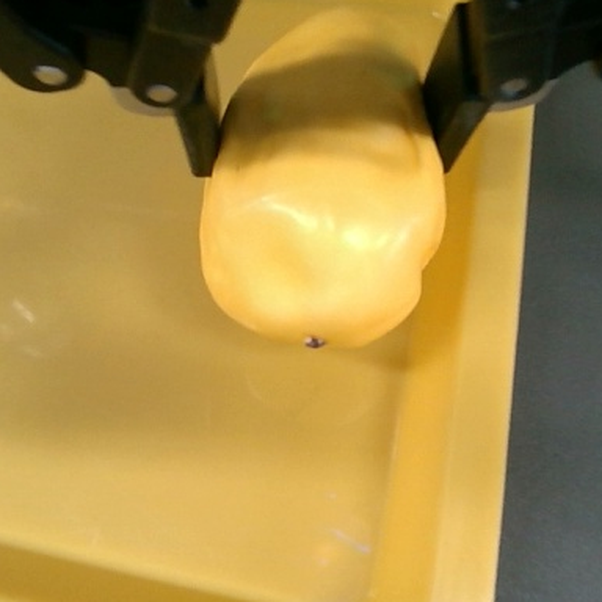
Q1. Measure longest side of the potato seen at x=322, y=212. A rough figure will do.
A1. 8cm

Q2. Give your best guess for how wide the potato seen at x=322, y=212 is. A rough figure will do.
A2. 5cm

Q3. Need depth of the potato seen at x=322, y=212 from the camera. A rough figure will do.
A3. 13cm

